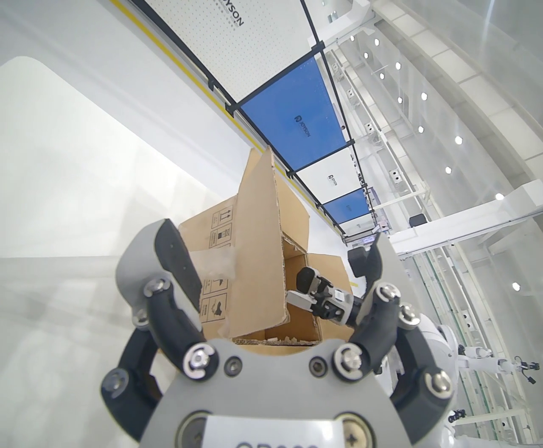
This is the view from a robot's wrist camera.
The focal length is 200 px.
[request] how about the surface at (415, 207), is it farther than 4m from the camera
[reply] Yes.
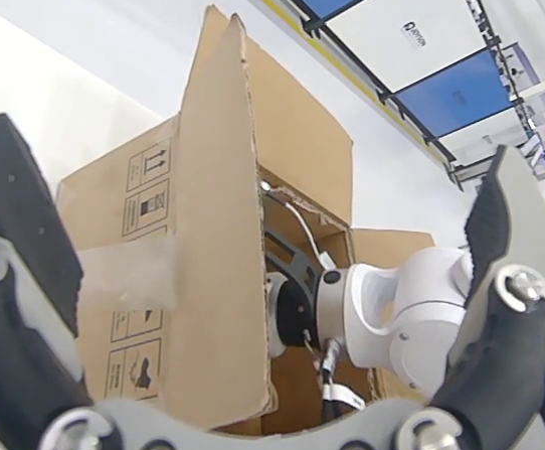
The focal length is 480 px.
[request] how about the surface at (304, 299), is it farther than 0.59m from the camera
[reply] No.
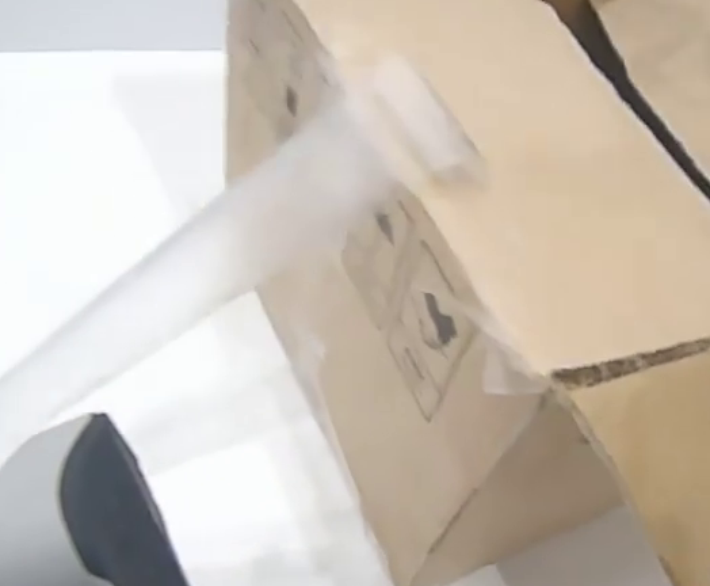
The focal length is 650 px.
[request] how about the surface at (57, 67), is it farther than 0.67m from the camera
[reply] No.
